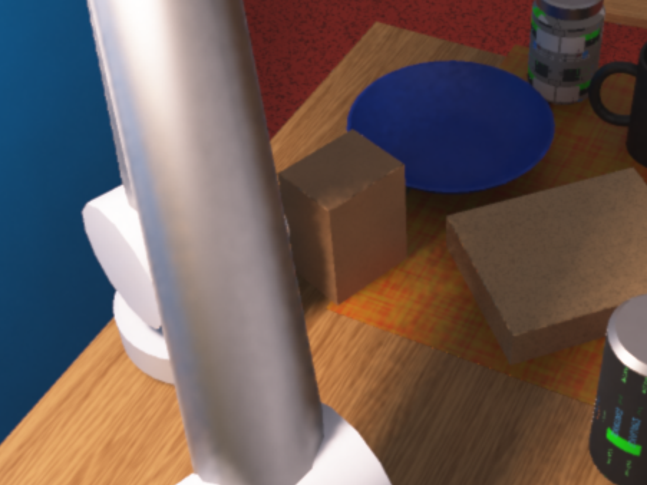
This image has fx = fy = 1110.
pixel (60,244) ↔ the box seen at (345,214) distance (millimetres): 522
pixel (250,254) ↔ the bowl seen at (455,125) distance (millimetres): 450
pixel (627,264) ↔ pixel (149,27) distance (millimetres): 415
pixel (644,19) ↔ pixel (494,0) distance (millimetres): 912
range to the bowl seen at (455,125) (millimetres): 949
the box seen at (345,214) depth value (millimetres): 764
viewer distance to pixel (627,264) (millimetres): 782
